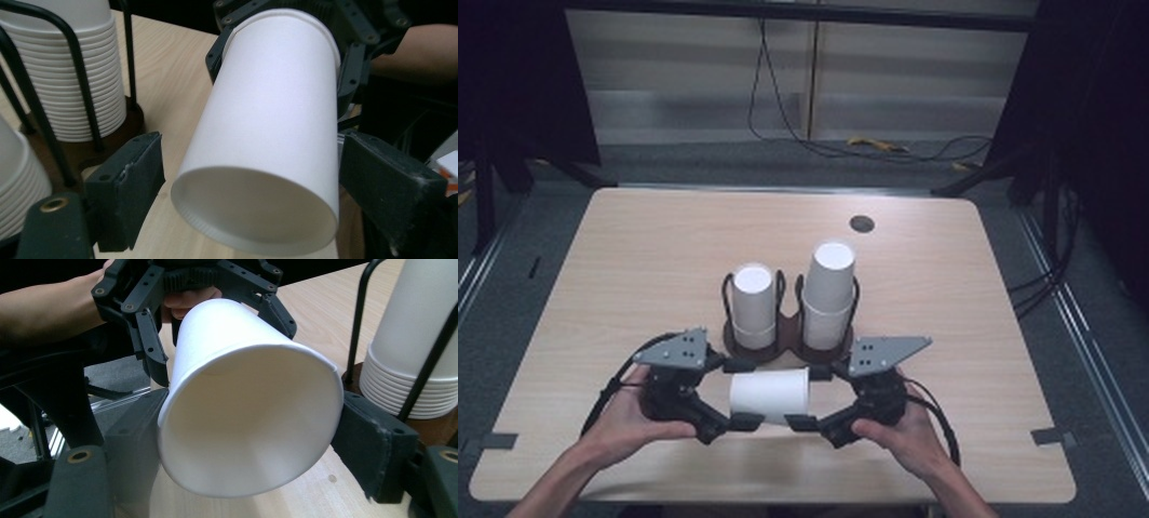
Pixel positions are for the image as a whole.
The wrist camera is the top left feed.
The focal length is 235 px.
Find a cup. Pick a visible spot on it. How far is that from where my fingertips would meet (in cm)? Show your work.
Where the fingertips would meet: pixel (250, 143), depth ≈ 11.2 cm
Cup: pixel (270, 134), depth ≈ 6.9 cm
Forward = object depth - fingertip depth = 6.9 - 11.2 = -4.3 cm
Right of the fingertips ≈ 0.2 cm
Down from the fingertips ≈ -0.5 cm
Distance = √(forward² + right² + down²) = √((-4.3)² + 0.2² + (-0.5)²) = 4.3 cm
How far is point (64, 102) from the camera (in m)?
0.179
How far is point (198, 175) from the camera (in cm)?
7.0
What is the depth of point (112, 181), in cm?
6.2
